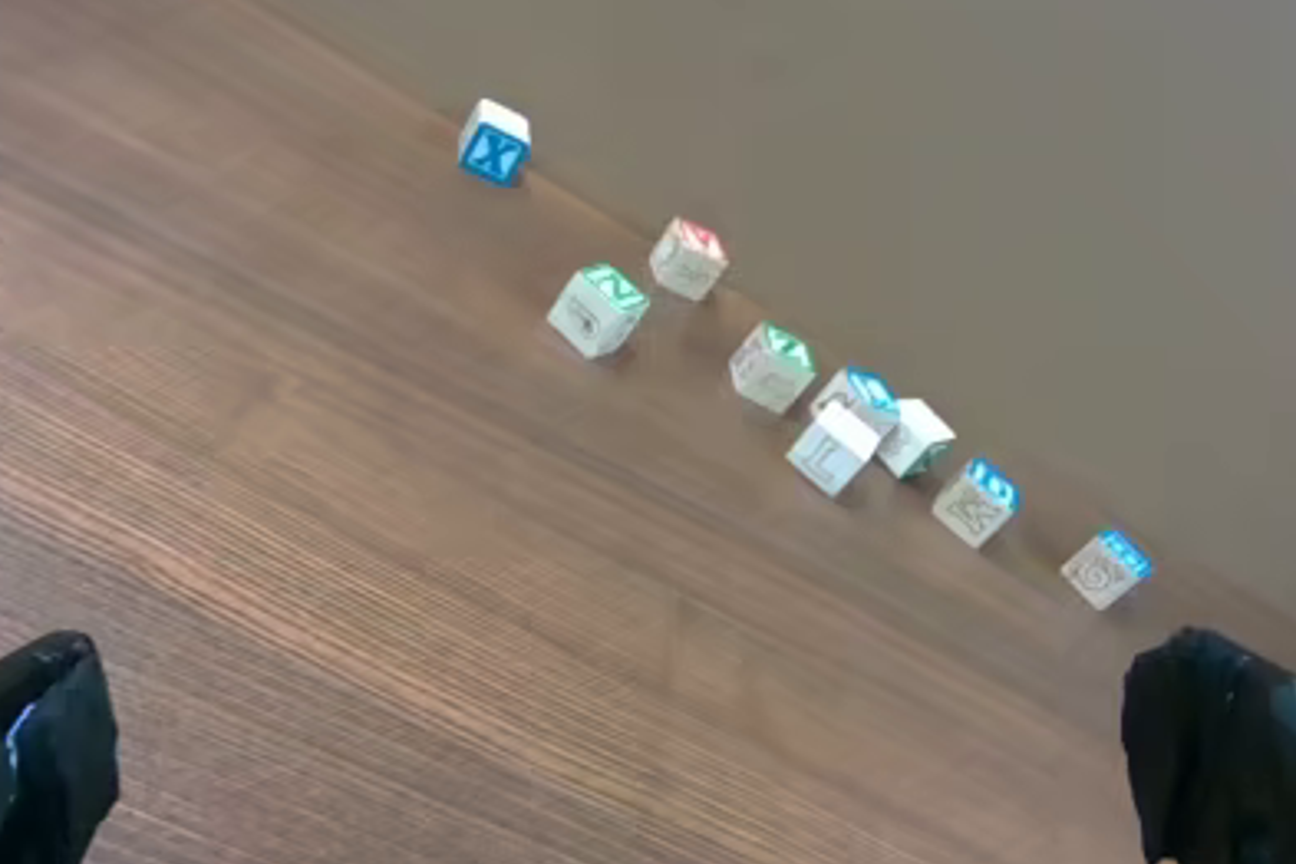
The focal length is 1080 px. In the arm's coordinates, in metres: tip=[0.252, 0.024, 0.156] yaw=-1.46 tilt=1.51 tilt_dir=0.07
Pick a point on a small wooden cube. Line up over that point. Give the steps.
Small wooden cube: pixel (595, 311)
Spot straight below the gripper: below the picture
Error right in the picture ~ 0.070 m
Error up in the picture ~ 0.354 m
Picture right, in the arm's axes = (cos(yaw), sin(yaw)) = (cos(-1.46), sin(-1.46)) = (0.111, -0.994)
Picture up, in the arm's axes = (-sin(yaw), cos(yaw)) = (0.994, 0.111)
Move = error right * picture right + error up * picture up = 0.070 * (0.111, -0.994) + 0.354 * (0.994, 0.111) = (0.360, -0.030) m
Goal = tip + move = (0.252, 0.024) + (0.360, -0.030) = (0.612, -0.006) m
Distance to move = sqrt(0.360**2 + (-0.030)**2) = 0.361 m
Lined up already (within 0.02 m)? 0.361 >= 0.02, so no
